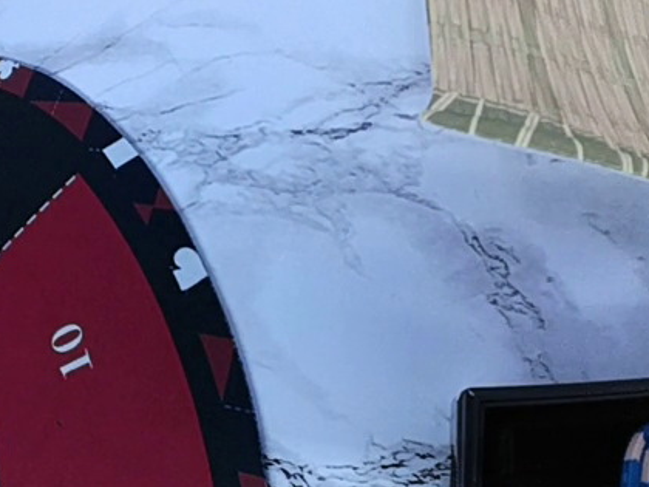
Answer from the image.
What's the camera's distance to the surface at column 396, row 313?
175 millimetres or so.
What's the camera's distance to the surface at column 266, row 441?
165 millimetres or so.
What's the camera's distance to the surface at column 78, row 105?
210 millimetres or so.
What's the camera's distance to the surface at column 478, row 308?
173 millimetres or so.
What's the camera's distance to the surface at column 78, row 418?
169 millimetres or so.
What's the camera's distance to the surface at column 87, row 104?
210 millimetres or so.
